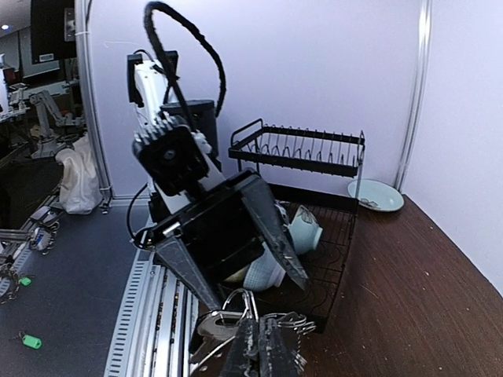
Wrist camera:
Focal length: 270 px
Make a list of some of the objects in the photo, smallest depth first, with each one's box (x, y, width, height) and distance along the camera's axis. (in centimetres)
1. white plastic bag: [56, 135, 46, 79], 66.2 cm
2. black dish rack: [229, 119, 136, 213], 80.0 cm
3. light green plate: [347, 180, 57, 32], 83.2 cm

